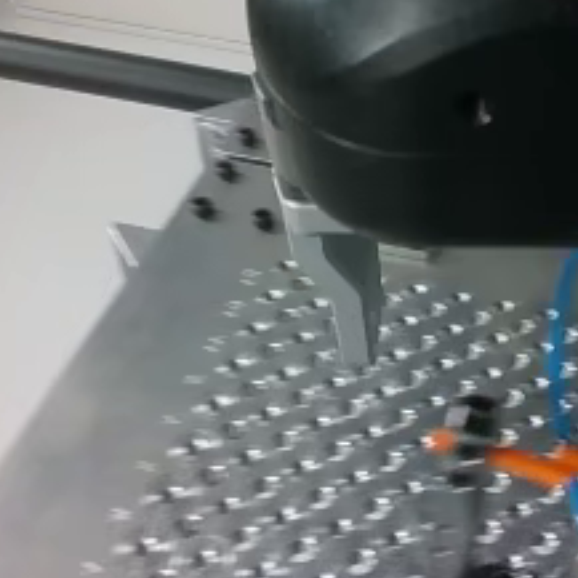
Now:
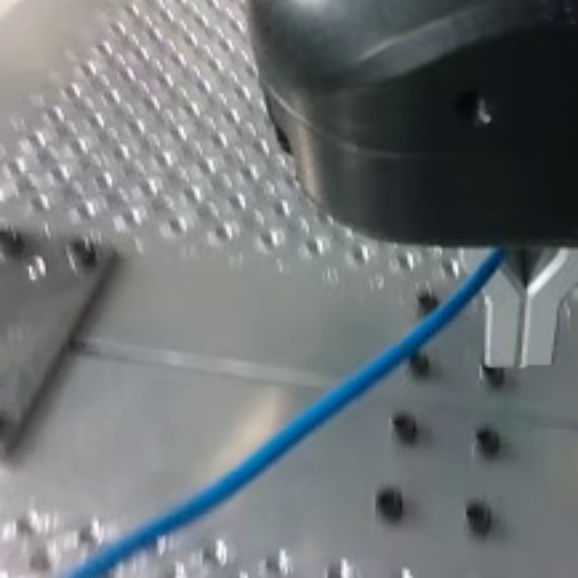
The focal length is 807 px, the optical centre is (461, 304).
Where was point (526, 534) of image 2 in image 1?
out of view
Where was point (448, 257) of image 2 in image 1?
out of view
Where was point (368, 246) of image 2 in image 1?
out of view
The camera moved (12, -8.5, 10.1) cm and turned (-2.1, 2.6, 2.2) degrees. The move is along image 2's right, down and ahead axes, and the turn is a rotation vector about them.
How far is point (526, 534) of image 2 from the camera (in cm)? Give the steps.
Same point in image 1: out of view, so can't triangulate
Depth ≈ 27.4 cm
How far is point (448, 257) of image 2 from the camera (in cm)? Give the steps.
Same point in image 1: out of view, so can't triangulate
Depth ≈ 35.8 cm
